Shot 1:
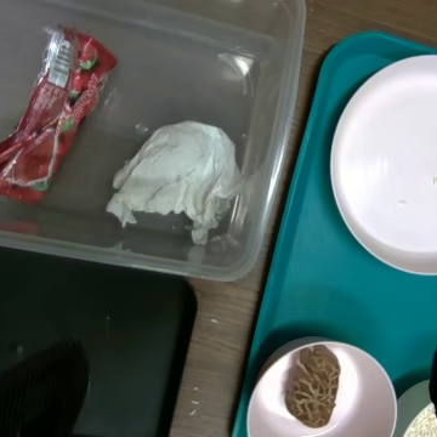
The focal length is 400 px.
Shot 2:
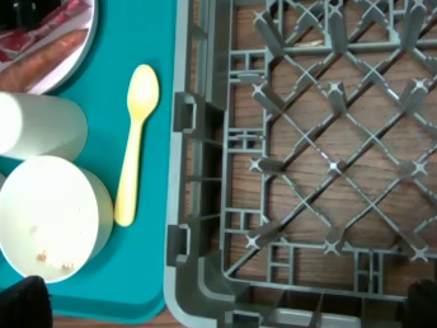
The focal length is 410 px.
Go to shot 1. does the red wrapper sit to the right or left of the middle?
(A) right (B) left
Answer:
(B)
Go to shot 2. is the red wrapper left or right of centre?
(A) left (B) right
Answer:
(A)
